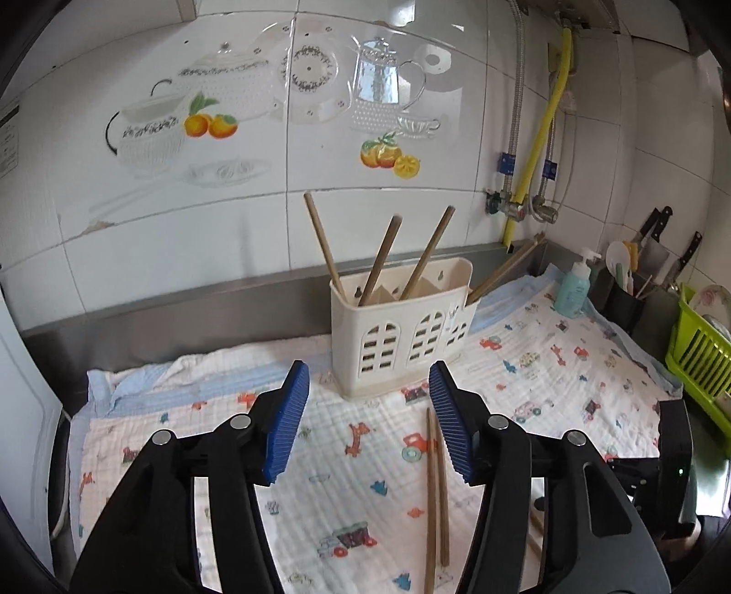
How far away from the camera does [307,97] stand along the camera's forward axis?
0.895 ft

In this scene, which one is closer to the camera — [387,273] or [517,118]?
[387,273]

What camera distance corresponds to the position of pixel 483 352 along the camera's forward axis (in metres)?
0.421

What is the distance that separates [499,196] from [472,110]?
174mm

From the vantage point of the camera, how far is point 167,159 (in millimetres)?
233

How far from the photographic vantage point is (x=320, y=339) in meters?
0.413

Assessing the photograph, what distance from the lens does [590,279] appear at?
0.516m

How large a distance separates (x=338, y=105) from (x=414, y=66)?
0.444 ft

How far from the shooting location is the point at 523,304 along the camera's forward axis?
559 millimetres

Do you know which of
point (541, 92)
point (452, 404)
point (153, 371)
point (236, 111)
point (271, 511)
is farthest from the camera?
point (541, 92)

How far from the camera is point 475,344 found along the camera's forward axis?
43.8 centimetres

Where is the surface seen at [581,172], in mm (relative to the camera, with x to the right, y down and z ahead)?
(523, -304, 496)

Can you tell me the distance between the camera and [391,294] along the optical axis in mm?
349

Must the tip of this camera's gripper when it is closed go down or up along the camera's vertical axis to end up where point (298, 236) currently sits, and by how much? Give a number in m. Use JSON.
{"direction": "up", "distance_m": 0.114}

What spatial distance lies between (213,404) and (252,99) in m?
0.371

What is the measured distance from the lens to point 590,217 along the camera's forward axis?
510 millimetres

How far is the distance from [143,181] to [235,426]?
0.321 meters

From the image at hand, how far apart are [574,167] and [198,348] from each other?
0.865 m

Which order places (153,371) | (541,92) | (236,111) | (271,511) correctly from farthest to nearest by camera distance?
(541,92), (153,371), (236,111), (271,511)

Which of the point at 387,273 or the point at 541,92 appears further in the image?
the point at 541,92

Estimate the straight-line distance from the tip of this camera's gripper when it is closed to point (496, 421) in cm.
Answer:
7.0

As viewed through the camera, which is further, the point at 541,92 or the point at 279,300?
the point at 541,92

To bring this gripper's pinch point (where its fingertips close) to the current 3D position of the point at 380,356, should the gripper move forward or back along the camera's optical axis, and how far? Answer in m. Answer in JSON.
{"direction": "forward", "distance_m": 0.178}

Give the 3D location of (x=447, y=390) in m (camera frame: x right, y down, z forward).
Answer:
(0.029, 0.034, 0.095)

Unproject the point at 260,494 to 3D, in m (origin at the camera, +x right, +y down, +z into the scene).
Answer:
(-0.107, 0.195, 0.211)

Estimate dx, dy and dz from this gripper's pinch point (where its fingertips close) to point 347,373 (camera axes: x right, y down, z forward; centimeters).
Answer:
(-2.4, 5.4, 18.1)

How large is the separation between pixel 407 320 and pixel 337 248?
167 millimetres
